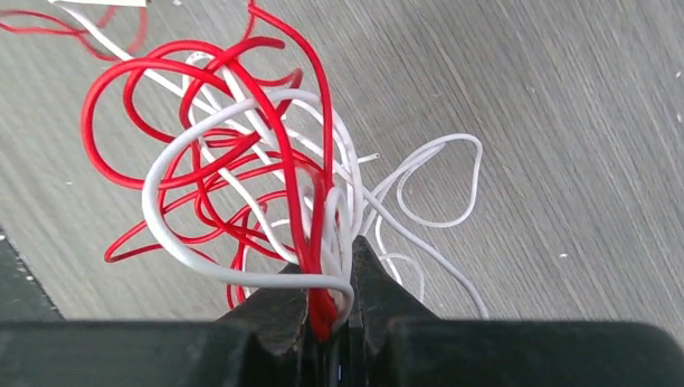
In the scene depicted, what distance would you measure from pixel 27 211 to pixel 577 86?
12.72 inches

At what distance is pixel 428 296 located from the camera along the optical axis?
281mm

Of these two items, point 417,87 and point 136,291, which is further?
point 136,291

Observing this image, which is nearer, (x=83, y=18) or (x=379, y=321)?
(x=379, y=321)

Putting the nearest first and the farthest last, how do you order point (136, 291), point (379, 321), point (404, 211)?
point (379, 321) < point (404, 211) < point (136, 291)

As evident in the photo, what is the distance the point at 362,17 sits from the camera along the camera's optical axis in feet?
0.809

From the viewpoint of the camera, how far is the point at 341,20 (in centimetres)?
24.8

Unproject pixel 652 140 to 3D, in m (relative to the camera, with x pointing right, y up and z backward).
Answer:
(0.161, 0.028, -0.246)

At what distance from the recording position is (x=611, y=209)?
0.844 ft

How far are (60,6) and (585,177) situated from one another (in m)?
0.298

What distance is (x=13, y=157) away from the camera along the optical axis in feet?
0.940

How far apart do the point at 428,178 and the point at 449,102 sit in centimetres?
4.2

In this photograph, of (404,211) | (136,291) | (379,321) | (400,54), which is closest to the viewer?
(379,321)

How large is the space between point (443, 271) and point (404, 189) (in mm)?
53

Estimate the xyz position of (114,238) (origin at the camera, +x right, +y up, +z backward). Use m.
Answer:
(-0.137, -0.027, -0.293)

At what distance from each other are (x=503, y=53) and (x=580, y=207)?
9.3 cm

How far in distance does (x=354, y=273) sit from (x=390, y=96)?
16.5 centimetres

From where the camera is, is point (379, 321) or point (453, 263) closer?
point (379, 321)

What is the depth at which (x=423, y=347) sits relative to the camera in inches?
1.32

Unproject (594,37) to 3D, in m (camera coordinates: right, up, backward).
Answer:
(0.126, 0.078, -0.237)

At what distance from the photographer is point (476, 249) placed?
0.271 metres

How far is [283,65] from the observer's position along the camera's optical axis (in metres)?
0.257

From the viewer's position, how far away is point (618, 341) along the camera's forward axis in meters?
0.034
